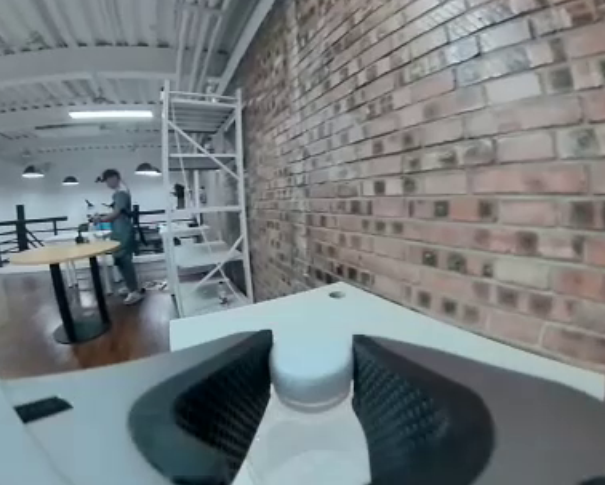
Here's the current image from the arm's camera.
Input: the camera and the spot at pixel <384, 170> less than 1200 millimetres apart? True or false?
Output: True.
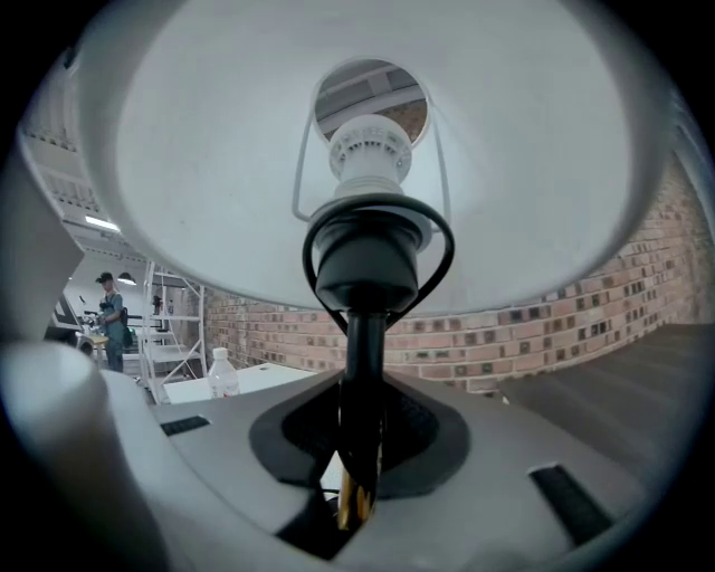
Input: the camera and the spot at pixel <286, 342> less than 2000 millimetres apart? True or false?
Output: True.
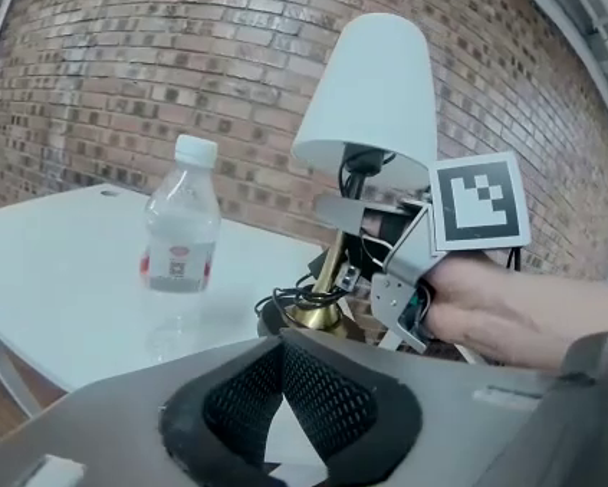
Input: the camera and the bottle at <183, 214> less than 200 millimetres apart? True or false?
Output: True.
